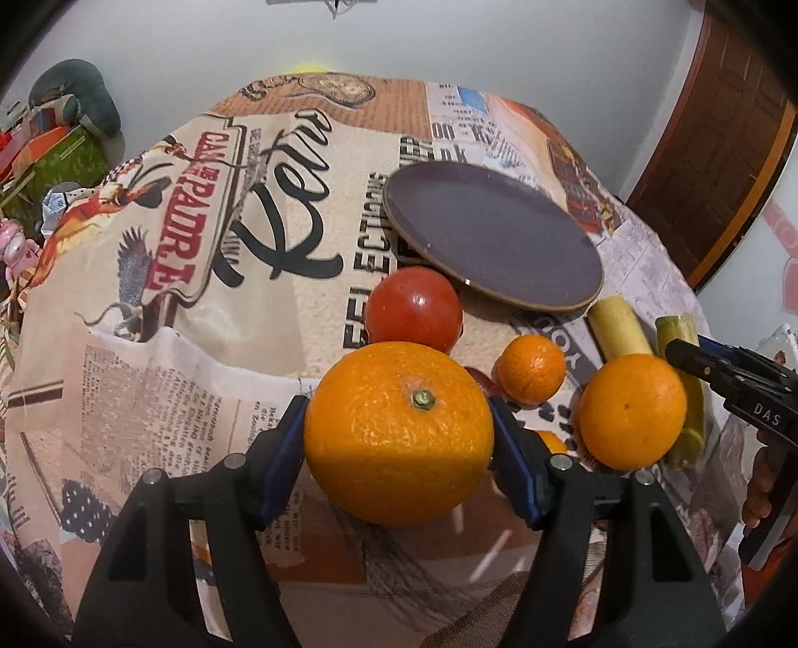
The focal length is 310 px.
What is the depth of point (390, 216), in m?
0.197
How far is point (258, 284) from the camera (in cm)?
17.4
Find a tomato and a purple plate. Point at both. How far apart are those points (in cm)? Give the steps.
Tomato: at (412, 308), depth ≈ 13.8 cm
Purple plate: at (494, 237), depth ≈ 23.3 cm
Offset in the image plane ≈ 9.4 cm
Depth offset = 23.3 - 13.8 = 9.5 cm
Distance = sqrt(offset in the image plane^2 + depth offset^2) = sqrt(9.4^2 + 9.5^2) = 13.4 cm
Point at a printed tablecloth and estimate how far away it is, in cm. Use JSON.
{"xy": [224, 319], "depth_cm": 15.4}
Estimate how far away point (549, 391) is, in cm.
14.0
